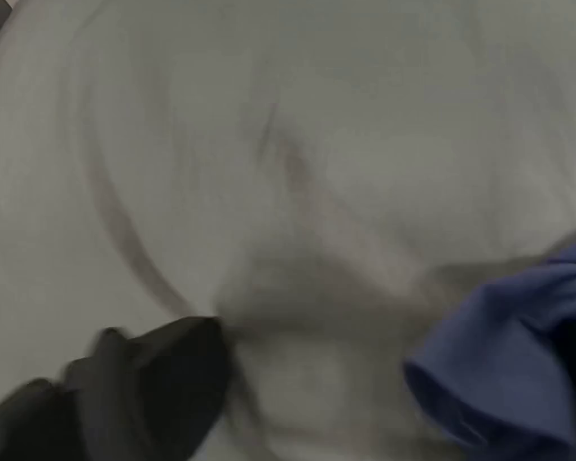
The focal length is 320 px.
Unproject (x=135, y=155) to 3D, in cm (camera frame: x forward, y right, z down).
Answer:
(12.9, -6.7, -2.9)

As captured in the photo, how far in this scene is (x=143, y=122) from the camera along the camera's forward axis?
134mm

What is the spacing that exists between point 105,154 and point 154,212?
0.161 feet

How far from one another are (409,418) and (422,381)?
12 mm

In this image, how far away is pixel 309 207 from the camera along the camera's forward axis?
0.098 m

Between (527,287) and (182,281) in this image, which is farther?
(182,281)

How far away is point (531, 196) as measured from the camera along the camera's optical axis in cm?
7.6

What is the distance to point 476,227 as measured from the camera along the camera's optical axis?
8.1cm

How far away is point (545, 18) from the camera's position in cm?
8.7

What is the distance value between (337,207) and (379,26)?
80mm

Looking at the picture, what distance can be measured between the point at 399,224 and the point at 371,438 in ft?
0.206

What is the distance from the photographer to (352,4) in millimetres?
118

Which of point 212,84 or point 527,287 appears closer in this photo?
point 527,287

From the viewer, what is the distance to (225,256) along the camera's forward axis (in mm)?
103

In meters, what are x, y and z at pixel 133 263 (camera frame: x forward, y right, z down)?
(0.115, -0.059, 0.014)

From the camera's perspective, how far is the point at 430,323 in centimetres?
7.9

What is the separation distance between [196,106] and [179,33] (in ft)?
0.201

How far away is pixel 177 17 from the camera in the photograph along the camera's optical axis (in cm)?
15.4

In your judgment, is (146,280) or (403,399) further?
(146,280)

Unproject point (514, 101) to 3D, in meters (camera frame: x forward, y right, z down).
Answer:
(0.084, 0.077, -0.044)

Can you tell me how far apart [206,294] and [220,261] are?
1.2cm
